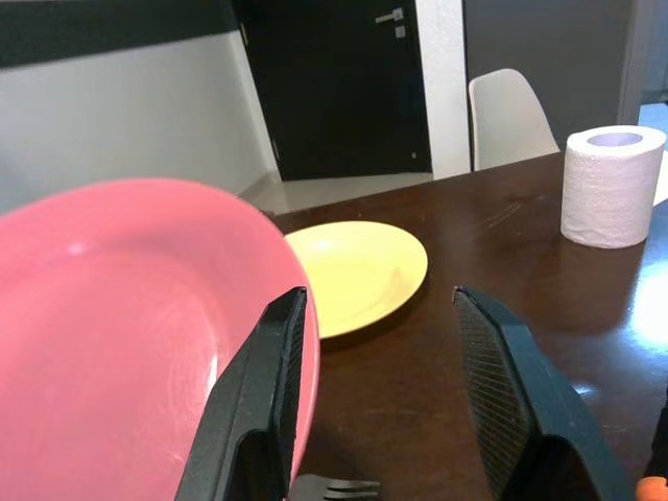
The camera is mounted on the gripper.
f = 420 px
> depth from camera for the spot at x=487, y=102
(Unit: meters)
It's 1.054 m away.
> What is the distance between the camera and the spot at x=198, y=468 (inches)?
Depth: 2.4 in.
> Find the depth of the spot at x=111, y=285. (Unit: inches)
It's about 7.8 in away.
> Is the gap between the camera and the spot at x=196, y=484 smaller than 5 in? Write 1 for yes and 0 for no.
1
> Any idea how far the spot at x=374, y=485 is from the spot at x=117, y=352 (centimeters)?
Estimated: 15.1 cm.
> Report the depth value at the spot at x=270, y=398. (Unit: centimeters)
It's 6.9 cm away.
